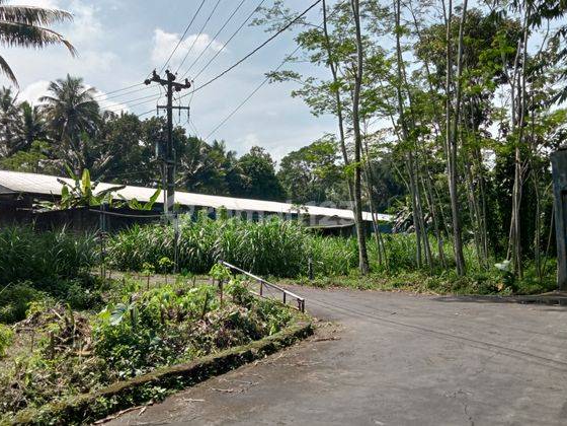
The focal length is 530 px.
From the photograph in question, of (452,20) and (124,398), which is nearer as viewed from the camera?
(124,398)

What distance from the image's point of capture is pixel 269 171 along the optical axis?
55.2 metres

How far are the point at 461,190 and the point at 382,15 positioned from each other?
350 inches

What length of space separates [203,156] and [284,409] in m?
44.2

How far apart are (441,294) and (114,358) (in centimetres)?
1017

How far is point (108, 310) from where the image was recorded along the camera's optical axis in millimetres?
5866

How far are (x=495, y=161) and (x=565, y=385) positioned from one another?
51.7ft

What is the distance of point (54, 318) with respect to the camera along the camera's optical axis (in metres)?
6.83

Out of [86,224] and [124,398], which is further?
[86,224]

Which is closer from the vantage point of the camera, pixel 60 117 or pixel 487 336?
pixel 487 336

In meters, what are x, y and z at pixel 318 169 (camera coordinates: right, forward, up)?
(1.14, 17.55, 1.41)

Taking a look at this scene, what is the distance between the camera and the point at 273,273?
17.1 metres

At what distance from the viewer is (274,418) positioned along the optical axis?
4478 millimetres

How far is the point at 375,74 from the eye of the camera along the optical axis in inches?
650

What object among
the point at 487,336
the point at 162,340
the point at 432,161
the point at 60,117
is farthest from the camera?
the point at 60,117

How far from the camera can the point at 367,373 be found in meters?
5.91

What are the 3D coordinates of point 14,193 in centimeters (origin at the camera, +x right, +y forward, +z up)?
(-892, 1736, 66)

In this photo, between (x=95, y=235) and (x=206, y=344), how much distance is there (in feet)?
23.3

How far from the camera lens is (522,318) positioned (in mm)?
9465

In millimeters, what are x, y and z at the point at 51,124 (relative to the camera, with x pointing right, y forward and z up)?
(-18080, 40808, 6893)

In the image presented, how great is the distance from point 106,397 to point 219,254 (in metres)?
12.2

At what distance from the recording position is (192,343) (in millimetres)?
6520

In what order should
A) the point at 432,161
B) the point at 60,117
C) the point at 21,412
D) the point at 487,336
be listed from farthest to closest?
the point at 60,117 → the point at 432,161 → the point at 487,336 → the point at 21,412
